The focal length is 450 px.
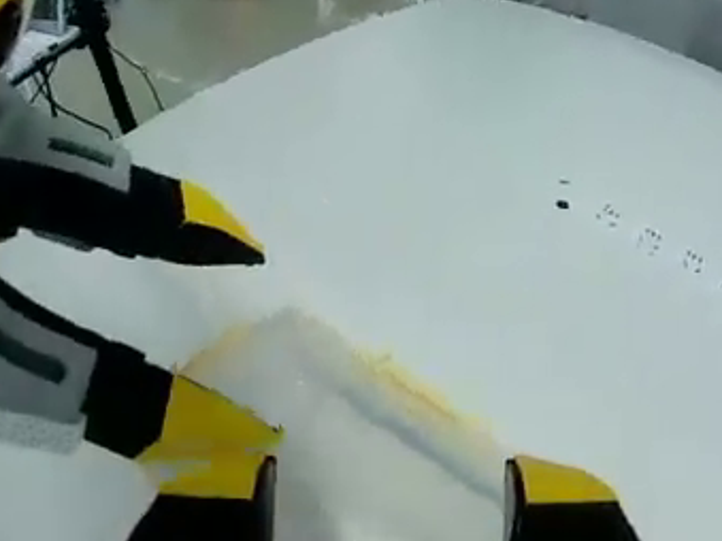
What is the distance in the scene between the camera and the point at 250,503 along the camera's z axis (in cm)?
8.2

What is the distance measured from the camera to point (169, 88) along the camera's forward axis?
8.209ft

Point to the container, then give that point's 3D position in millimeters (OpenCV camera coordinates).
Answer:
[350, 478], at (-7, 114, 227)

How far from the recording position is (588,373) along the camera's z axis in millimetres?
251

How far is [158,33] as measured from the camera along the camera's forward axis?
11.548 feet

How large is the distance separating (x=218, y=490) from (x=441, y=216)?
0.304 m

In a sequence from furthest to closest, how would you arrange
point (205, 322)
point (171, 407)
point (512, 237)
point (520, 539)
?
point (512, 237) > point (205, 322) > point (171, 407) > point (520, 539)

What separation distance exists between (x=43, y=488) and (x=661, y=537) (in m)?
0.380

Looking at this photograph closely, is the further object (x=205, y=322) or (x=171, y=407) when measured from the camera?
(x=205, y=322)

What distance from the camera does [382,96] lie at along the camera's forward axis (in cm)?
51.4

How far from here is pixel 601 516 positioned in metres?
0.073

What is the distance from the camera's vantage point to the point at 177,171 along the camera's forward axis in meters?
0.446

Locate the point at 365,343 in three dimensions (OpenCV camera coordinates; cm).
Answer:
(0.3, 4.7, 28.5)

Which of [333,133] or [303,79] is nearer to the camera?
[333,133]

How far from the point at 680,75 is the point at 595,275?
1.764 ft

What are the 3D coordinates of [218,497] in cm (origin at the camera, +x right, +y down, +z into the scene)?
(-3.0, 4.8, 8.3)

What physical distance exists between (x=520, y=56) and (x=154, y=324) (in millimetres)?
602

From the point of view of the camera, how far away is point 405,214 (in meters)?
0.365
